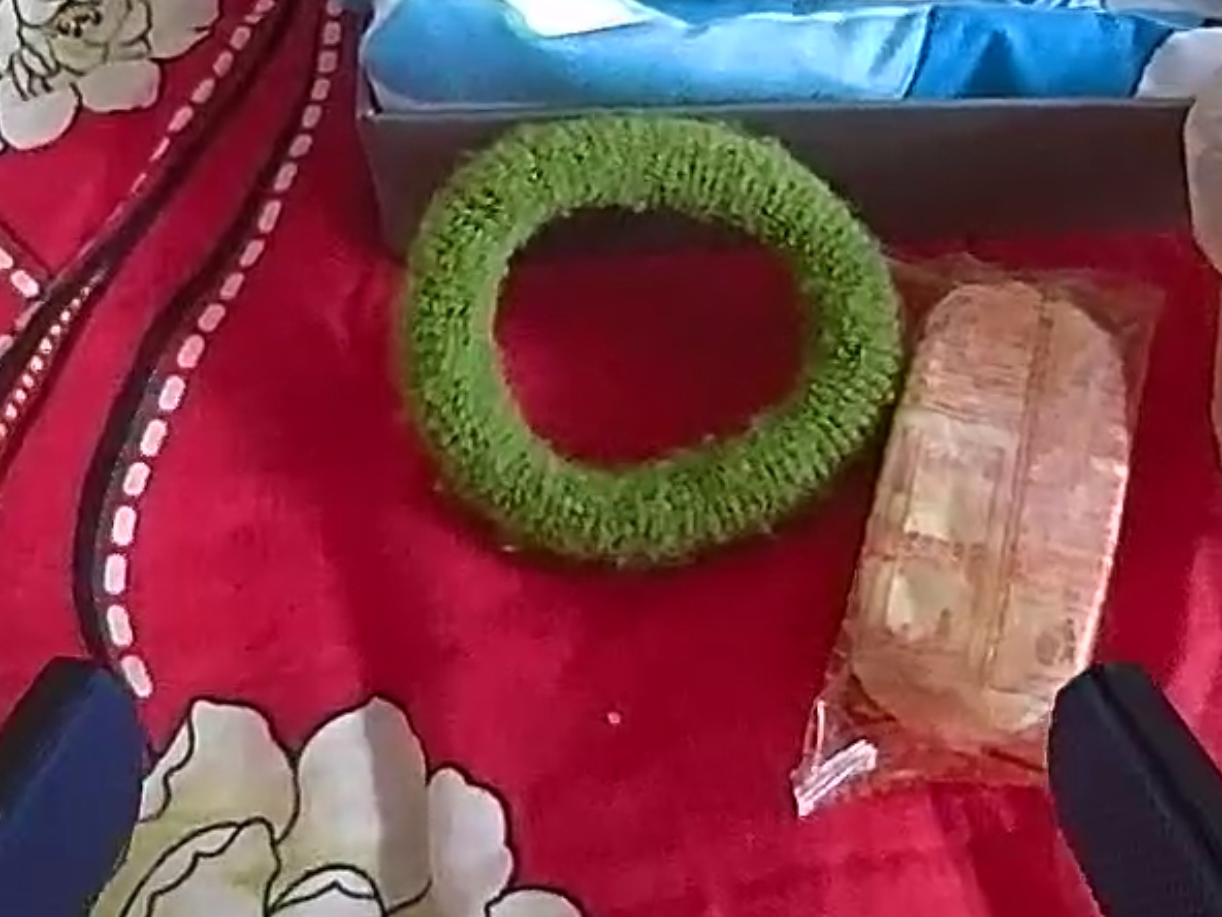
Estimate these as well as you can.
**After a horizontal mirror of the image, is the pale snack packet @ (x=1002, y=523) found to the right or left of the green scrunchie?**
Left

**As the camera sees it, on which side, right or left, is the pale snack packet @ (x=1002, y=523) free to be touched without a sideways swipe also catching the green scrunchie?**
Right

